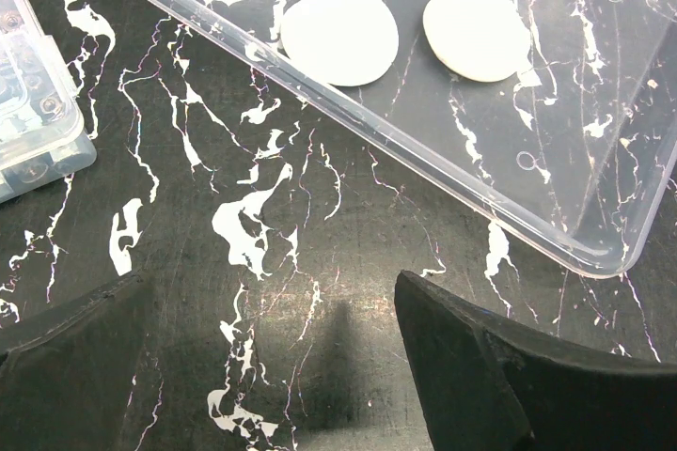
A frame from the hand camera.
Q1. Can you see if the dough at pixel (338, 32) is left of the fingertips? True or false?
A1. false

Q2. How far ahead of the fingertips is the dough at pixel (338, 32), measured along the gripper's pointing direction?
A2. 141 millimetres

